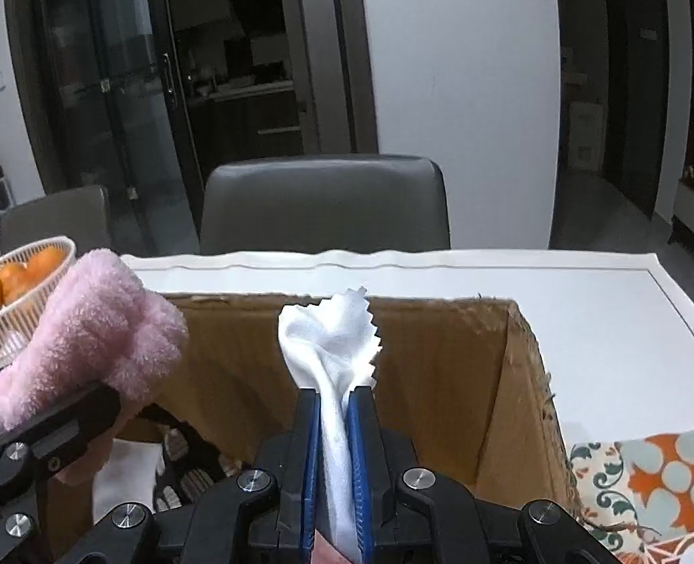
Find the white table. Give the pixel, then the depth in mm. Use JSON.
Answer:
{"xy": [559, 286], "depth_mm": 424}

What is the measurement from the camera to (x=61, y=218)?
0.647 m

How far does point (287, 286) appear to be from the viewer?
18.85 inches

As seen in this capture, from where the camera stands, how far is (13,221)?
0.661 metres

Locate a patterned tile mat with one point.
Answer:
(692, 531)

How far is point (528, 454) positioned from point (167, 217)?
70.50 inches

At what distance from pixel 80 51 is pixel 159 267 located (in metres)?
1.467

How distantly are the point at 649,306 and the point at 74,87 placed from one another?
202.9cm

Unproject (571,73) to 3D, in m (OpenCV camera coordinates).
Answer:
(1.831, -1.690, 2.669)

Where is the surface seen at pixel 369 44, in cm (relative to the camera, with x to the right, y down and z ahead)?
(7.1, -70.4, 107.6)

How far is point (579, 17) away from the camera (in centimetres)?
238.7

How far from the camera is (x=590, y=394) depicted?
0.949ft

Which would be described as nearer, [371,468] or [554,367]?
[371,468]

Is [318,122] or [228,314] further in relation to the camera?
[318,122]

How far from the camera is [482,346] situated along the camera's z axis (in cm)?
17.3

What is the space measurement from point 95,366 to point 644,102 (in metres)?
3.114

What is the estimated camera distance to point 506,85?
42.02 inches

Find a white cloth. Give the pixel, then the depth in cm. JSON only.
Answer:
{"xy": [329, 352], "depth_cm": 13.5}

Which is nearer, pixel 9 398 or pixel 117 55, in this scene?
pixel 9 398

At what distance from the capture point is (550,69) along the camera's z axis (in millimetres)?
1010
